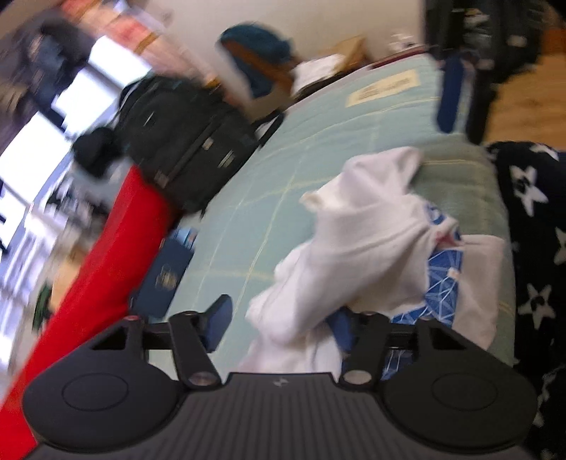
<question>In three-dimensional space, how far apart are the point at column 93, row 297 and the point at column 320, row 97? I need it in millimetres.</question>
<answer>around 801 millimetres</answer>
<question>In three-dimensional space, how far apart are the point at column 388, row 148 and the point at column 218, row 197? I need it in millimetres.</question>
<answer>around 494 millimetres</answer>
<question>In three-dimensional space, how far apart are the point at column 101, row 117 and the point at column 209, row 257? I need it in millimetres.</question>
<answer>around 2718 millimetres</answer>
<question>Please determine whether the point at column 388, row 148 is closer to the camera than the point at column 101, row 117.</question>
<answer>yes</answer>
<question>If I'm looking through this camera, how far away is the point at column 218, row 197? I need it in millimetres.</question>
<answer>around 699 millimetres</answer>
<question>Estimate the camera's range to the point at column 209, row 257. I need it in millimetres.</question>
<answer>around 516 millimetres</answer>
